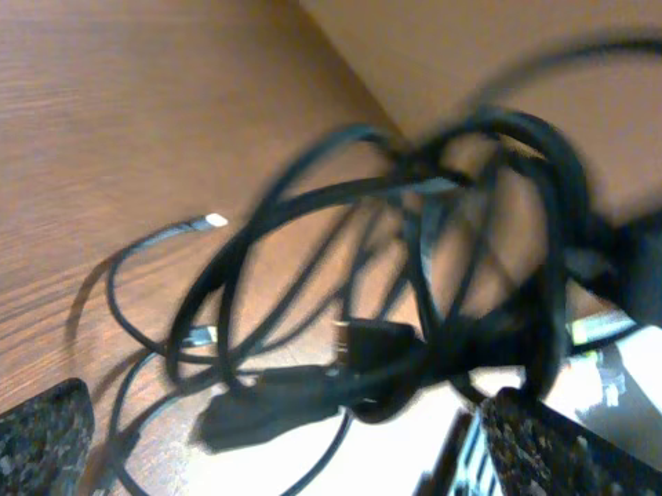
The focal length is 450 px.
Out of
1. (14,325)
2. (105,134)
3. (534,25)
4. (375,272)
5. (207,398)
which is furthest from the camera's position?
(534,25)

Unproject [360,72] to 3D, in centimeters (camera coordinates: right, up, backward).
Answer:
(5.4, 32.7, -83.7)

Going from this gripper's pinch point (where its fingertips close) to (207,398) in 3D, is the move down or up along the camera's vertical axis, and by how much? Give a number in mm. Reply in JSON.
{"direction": "down", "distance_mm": 83}

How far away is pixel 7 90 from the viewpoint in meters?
0.35

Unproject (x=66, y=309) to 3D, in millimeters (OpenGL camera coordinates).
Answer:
(-187, -43, -303)

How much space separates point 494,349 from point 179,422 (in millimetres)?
279

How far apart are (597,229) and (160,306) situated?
32.7 centimetres

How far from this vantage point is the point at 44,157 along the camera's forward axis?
347 mm

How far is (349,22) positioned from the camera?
2.673 ft

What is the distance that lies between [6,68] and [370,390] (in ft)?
1.40

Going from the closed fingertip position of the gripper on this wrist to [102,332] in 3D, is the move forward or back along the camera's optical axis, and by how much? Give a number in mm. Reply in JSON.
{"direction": "forward", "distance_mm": 217}

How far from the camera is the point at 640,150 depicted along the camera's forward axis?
2.218 feet

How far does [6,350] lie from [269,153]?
35.1cm

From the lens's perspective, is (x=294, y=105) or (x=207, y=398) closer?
(x=207, y=398)

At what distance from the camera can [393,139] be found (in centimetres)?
79.2

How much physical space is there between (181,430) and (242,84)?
430 mm

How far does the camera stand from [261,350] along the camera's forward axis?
0.39 m

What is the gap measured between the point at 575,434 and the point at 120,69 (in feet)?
1.65

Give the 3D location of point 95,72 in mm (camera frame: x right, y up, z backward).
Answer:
(-233, 174, -425)

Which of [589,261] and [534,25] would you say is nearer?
[589,261]

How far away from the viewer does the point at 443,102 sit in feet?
2.58

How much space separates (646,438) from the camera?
239.6 cm

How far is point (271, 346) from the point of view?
0.40 meters

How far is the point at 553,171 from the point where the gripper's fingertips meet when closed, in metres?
0.07

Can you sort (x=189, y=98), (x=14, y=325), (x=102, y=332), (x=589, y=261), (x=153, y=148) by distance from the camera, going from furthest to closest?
1. (x=189, y=98)
2. (x=153, y=148)
3. (x=102, y=332)
4. (x=14, y=325)
5. (x=589, y=261)

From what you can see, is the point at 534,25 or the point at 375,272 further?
the point at 534,25

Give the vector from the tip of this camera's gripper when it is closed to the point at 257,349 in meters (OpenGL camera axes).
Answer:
(-0.058, -0.055, -0.297)
